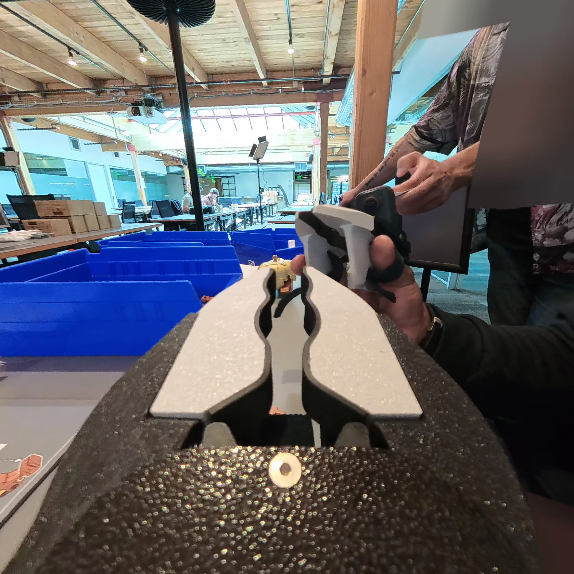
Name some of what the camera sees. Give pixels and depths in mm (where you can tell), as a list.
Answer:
- black strap (286, 300): 356 mm
- standing person (450, 115): 681 mm
- blue bin (89, 314): 300 mm
- small round yellow toy (276, 267)
- grey table (45, 402): 252 mm

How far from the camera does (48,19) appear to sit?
348.7cm

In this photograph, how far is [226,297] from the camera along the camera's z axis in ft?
0.337

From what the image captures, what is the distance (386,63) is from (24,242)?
2526 mm

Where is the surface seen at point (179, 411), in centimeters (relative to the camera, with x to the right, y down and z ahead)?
(-2.6, 3.0, 6.2)

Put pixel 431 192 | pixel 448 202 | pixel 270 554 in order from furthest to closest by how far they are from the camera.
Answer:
pixel 448 202, pixel 431 192, pixel 270 554

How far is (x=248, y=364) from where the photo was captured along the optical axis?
2.92 inches

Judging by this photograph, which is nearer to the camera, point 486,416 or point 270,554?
point 270,554

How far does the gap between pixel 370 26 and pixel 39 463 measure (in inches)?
78.20

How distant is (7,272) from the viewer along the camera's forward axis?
0.354 meters

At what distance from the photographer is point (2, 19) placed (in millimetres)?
3783

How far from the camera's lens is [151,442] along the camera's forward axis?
0.184 feet

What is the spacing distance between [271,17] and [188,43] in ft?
4.953

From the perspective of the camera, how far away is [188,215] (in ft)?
14.422

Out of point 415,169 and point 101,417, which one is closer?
point 101,417

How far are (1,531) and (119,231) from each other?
2.753m

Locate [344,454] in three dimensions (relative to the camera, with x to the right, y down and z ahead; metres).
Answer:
(0.011, 0.033, 0.051)

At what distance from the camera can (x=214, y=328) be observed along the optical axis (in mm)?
87
